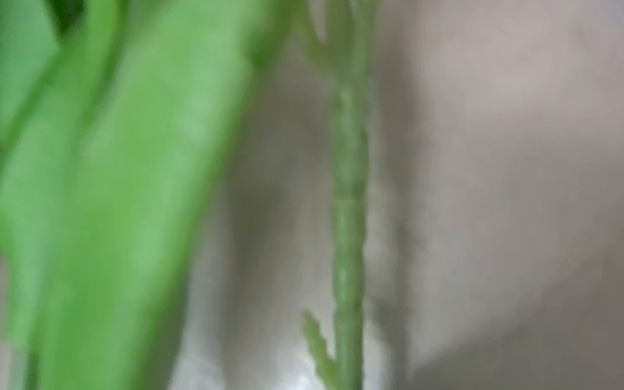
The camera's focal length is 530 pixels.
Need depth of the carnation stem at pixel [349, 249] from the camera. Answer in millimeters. 100 millimeters
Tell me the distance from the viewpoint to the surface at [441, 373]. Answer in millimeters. 102 millimeters
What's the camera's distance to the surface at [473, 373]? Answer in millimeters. 100 millimeters
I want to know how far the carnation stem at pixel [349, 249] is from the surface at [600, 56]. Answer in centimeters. 5.6 centimeters
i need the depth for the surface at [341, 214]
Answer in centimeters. 9.9 centimeters
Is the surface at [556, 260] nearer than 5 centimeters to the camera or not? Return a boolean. false
